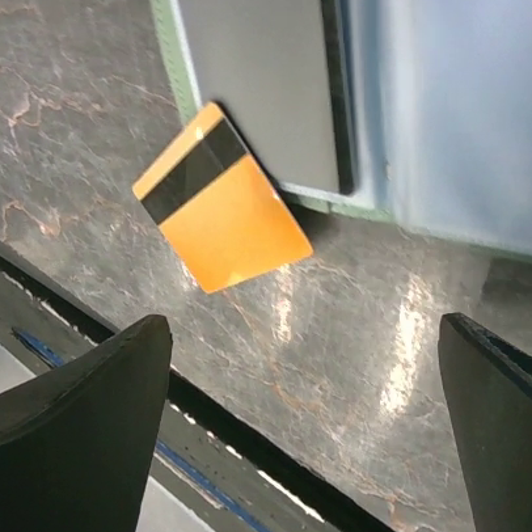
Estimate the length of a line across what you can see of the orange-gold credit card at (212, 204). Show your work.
Actual size ≈ 5.4 cm
Edge pixels: (171, 142), (259, 274)
Size in pixels = √((259 - 171)² + (274 - 142)²) = 159 px
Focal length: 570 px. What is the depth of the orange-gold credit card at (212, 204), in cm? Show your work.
Depth = focal length · actual size / size in pixels = 570 · 5.4 / 159 = 19.4 cm
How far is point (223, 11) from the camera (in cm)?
14.6
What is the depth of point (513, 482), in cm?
9.6
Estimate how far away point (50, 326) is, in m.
0.40
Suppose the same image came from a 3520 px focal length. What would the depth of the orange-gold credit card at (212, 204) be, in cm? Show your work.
Depth = focal length · actual size / size in pixels = 3520 · 5.4 / 159 = 119.5 cm
